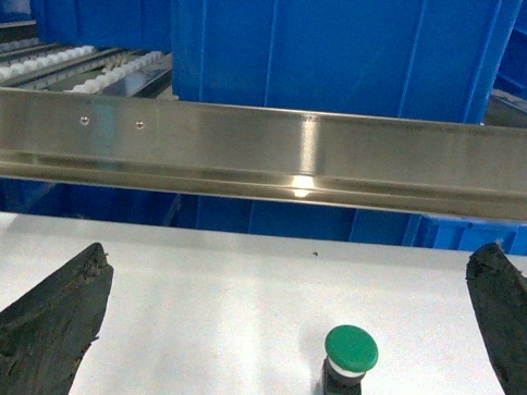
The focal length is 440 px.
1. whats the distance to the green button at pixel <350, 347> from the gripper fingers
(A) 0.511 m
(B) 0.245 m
B
